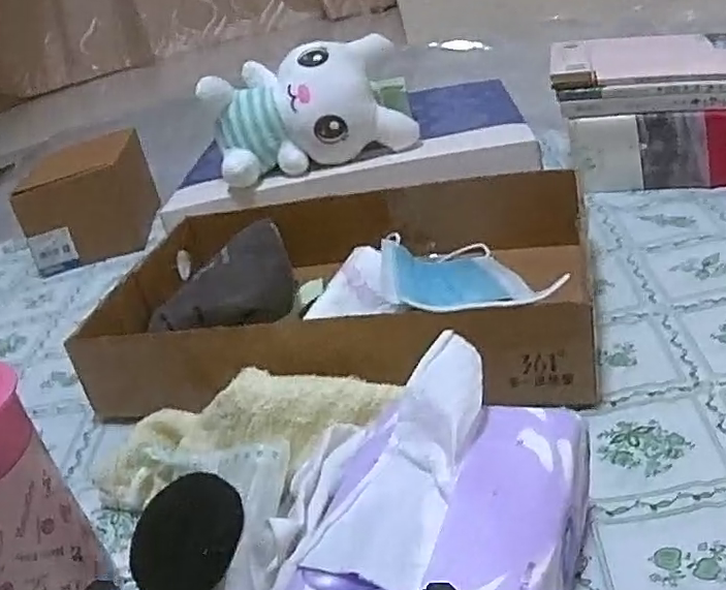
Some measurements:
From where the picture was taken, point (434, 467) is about 30.2 cm away.
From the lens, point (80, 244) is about 79.1 cm away.
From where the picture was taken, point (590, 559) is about 33.0 cm away.
